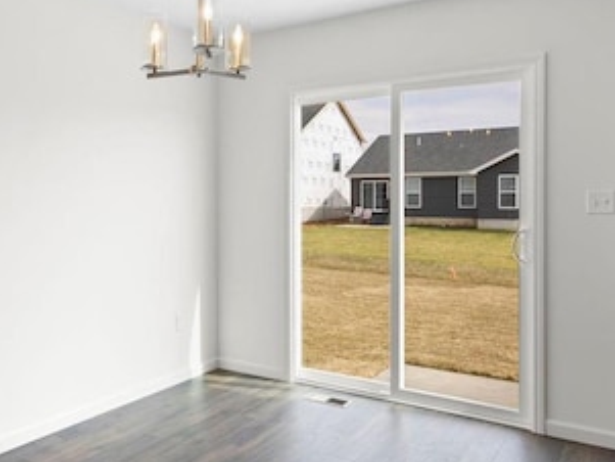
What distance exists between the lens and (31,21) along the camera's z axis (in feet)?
10.6

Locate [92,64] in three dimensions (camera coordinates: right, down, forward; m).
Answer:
(-1.33, -1.03, 3.65)

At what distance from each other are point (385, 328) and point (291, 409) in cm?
85

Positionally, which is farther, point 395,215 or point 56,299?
point 395,215

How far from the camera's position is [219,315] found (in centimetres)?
491

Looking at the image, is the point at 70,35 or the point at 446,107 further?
the point at 446,107

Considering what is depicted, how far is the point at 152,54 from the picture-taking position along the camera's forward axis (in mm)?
2257

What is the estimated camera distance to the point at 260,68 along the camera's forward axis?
464cm

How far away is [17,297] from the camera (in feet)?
10.6

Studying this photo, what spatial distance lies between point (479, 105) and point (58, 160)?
8.44 ft

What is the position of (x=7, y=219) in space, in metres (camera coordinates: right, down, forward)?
(-1.61, -0.06, 3.15)

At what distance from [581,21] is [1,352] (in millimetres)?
3627

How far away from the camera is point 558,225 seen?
3.79 meters

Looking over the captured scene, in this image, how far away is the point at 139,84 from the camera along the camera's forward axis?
4026 millimetres

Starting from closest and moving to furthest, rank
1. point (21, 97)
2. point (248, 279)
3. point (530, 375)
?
point (21, 97) → point (530, 375) → point (248, 279)

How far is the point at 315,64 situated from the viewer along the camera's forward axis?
444cm

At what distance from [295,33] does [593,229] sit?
2.30m

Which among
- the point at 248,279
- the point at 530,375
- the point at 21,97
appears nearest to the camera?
the point at 21,97

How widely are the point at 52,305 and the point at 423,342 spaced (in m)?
2.37

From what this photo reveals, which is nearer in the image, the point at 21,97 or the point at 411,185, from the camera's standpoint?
the point at 21,97

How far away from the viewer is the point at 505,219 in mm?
4008

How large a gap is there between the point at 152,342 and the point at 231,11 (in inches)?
90.2

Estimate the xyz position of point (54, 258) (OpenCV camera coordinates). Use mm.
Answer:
(-1465, 160, 3446)
